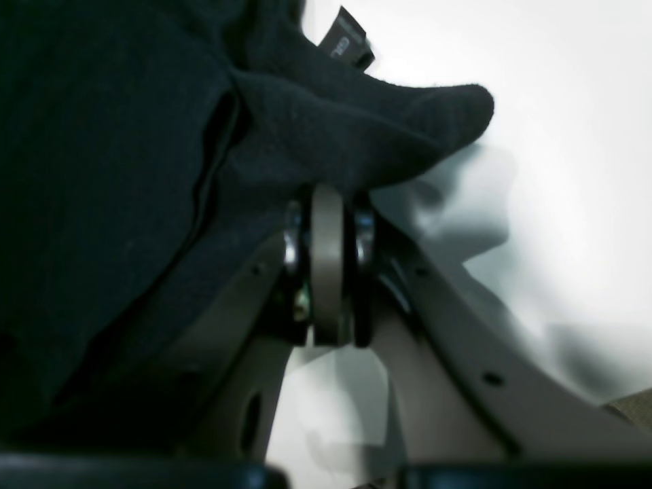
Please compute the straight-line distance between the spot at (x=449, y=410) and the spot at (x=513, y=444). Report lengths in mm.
14 mm.
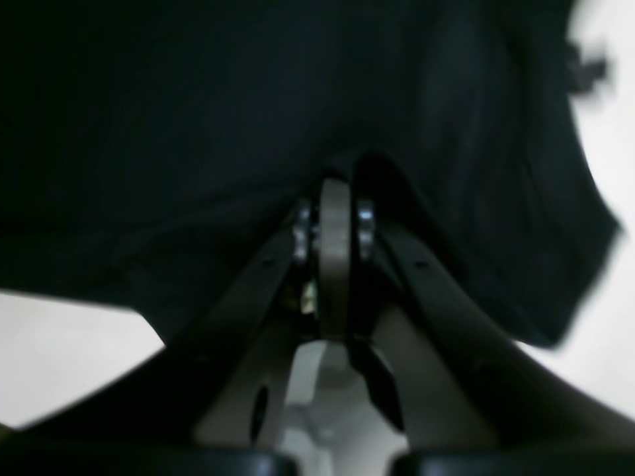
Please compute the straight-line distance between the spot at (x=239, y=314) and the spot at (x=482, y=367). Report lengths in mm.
44 mm.
